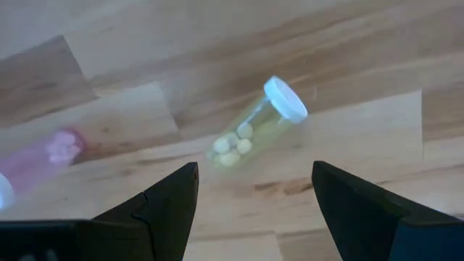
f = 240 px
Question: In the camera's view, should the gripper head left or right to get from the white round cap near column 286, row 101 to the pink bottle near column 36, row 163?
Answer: left

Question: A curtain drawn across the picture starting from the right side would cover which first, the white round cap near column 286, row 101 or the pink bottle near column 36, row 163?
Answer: the white round cap

